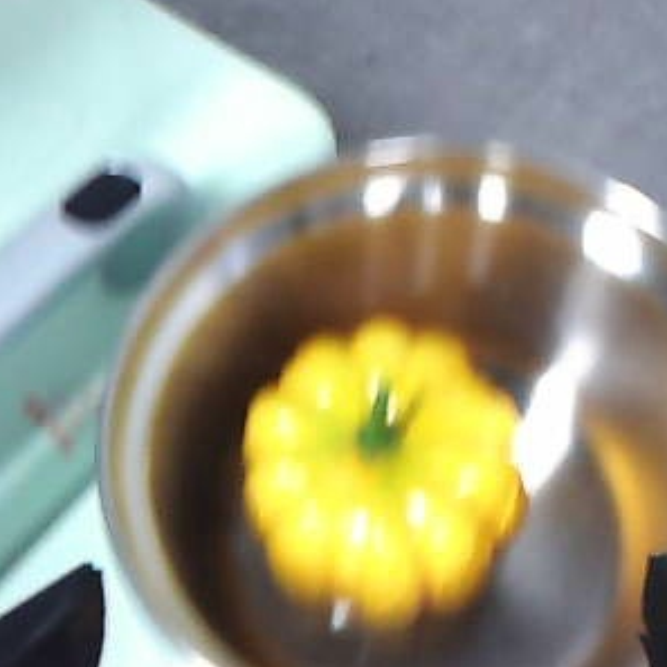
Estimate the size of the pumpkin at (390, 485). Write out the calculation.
True size ≈ 8.3 cm
Endpoints: (318, 335), (451, 612)
Size in the image = sqrt((451 - 318)^2 + (612 - 335)^2) = 307 px
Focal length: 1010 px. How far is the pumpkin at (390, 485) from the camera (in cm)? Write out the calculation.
Distance from the camera = focal length * true size / size in the image = 1010 * 8.3 / 307 = 27.3 cm
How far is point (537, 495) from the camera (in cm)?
28.8
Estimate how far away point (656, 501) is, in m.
0.261
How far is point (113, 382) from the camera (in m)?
0.226
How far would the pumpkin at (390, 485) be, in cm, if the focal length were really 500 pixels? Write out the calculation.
Distance from the camera = focal length * true size / size in the image = 500 * 8.3 / 307 = 13.5 cm
